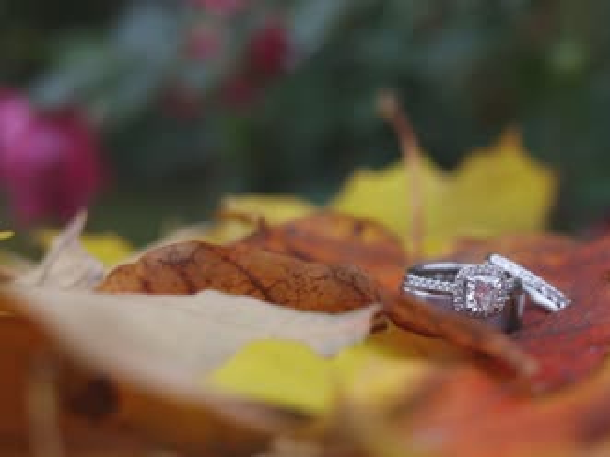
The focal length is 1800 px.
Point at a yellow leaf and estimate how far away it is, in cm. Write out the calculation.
Pixel: (327, 374)
Opposite edges: (211, 382), (446, 352)
Size in pixels = √((446 - 211)² + (382 - 352)²) = 237 px
Actual size ≈ 3.3 cm
Distance from the camera = focal length × actual size / size in pixels = 1800 × 3.3 / 237 = 25.1 cm
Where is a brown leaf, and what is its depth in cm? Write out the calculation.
Pixel: (301, 290)
Opposite edges: (113, 271), (533, 363)
Size in pixels = √((533 - 113)² + (363 - 271)²) = 430 px
Actual size ≈ 6.9 cm
Distance from the camera = focal length × actual size / size in pixels = 1800 × 6.9 / 430 = 28.9 cm
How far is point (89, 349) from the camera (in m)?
0.235
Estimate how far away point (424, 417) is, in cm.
23.8
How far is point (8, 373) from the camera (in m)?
0.249
